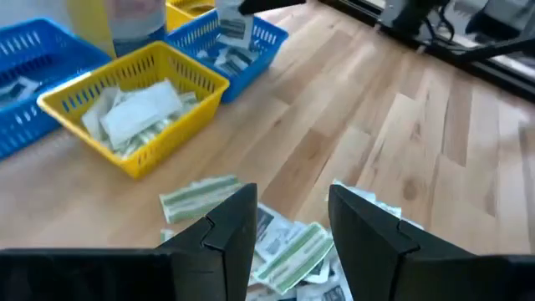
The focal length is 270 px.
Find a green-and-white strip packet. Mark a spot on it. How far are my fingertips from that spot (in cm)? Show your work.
Where the fingertips would meet: at (294, 199), depth ≈ 11.0 cm
Green-and-white strip packet: at (282, 272), depth ≈ 24.5 cm
Forward = object depth − fingertip depth = 24.5 − 11.0 = 13.5 cm
Right of the fingertips ≈ 0.2 cm
Down from the fingertips ≈ 9.0 cm
Total distance = √(forward² + right² + down²) = √(13.5² + 0.2² + 9.0²) = 16.2 cm
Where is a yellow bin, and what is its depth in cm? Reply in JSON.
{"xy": [156, 63], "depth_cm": 34.1}
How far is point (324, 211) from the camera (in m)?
0.303
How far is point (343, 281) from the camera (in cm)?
25.5
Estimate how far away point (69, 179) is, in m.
0.266
